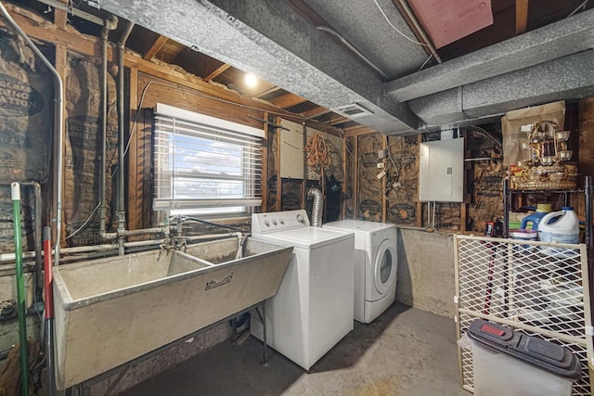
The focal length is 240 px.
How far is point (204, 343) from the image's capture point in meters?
2.14

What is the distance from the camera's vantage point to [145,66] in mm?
1812

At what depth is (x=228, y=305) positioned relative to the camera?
1.63 metres

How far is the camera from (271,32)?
3.88 feet

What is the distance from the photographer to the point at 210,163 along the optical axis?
85.4 inches

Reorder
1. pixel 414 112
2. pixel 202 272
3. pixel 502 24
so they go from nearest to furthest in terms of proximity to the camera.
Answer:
1. pixel 202 272
2. pixel 502 24
3. pixel 414 112

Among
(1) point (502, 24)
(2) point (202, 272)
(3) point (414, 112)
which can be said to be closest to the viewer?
(2) point (202, 272)

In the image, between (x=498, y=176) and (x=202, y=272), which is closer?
(x=202, y=272)

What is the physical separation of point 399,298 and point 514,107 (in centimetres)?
240

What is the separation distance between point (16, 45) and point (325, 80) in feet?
5.96

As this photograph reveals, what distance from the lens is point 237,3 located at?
3.40ft

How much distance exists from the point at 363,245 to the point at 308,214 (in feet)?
3.05

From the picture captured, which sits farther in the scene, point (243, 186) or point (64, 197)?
point (243, 186)

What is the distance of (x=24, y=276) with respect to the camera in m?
1.38

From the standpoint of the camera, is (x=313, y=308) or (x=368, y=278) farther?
(x=368, y=278)

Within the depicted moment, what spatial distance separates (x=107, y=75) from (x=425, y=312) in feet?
12.5

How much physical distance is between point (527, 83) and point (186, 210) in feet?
9.26

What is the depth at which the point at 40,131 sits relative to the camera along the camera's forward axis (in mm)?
1448

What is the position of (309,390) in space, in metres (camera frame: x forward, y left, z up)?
(1.71, -0.09, -1.39)

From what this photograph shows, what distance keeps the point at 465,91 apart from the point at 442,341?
229 cm

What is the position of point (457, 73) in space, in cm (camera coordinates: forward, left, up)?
(165, -111, 87)

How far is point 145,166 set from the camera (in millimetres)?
1832

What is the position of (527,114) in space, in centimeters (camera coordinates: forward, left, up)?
(185, -181, 65)
